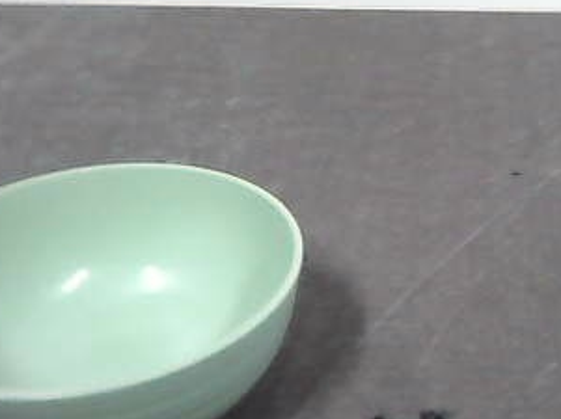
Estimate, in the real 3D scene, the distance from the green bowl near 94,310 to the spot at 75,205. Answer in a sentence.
In the real scene, the green bowl near 94,310 and the spot at 75,205 are separated by 4.3 cm, point to point.
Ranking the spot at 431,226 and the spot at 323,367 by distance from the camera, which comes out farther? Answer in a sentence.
Of the spot at 431,226 and the spot at 323,367, the more distant from the viewpoint is the spot at 431,226.
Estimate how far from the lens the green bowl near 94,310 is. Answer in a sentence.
The estimated depth of the green bowl near 94,310 from the camera is 35.5 cm.
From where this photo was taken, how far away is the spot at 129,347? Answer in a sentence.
From where the picture was taken, the spot at 129,347 is about 34.5 cm away.
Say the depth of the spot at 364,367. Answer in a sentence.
In camera coordinates, the spot at 364,367 has a depth of 31.9 cm.
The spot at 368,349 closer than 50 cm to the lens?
Yes.
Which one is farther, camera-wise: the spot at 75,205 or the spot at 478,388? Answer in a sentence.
Between the spot at 75,205 and the spot at 478,388, the more distant from the lens is the spot at 75,205.
